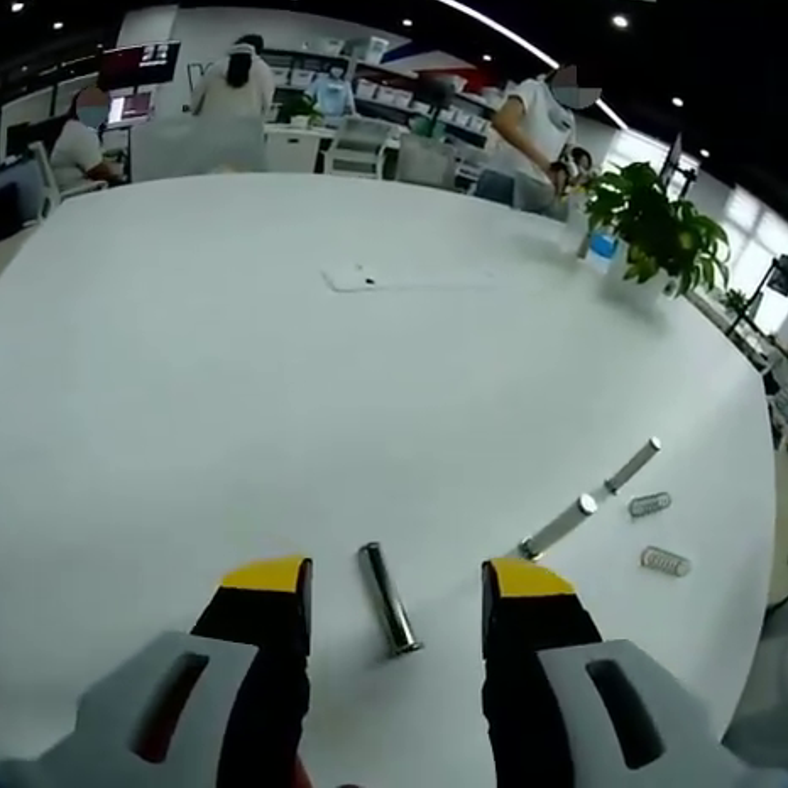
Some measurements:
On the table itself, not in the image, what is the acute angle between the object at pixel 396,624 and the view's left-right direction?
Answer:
around 68 degrees
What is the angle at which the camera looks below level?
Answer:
around 42 degrees
